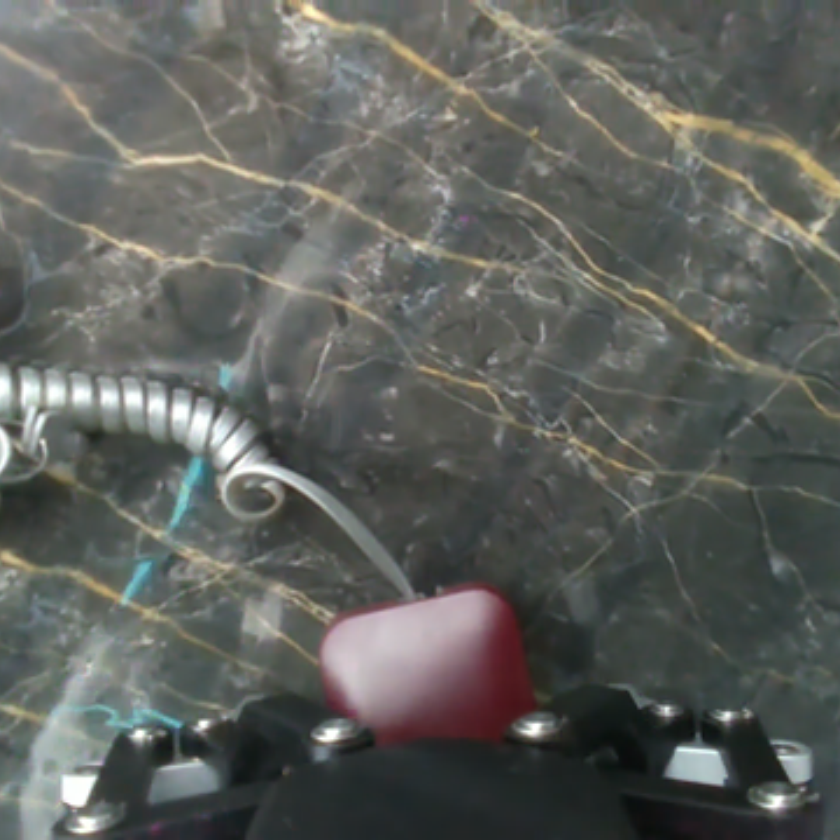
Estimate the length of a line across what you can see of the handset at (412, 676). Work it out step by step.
Actual size ≈ 4.6 cm
Edge pixels: (328, 695), (524, 652)
Apparent size = √((524 - 328)² + (695 - 652)²) = 201 px
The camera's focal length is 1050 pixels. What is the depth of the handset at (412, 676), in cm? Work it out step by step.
Distance from the camera = focal length × actual size / apparent size = 1050 × 4.6 / 201 = 24.0 cm
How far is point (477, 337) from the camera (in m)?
0.250
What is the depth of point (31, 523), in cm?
25.0
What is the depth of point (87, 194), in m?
0.238
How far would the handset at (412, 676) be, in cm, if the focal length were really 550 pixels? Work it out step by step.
Distance from the camera = focal length × actual size / apparent size = 550 × 4.6 / 201 = 12.6 cm
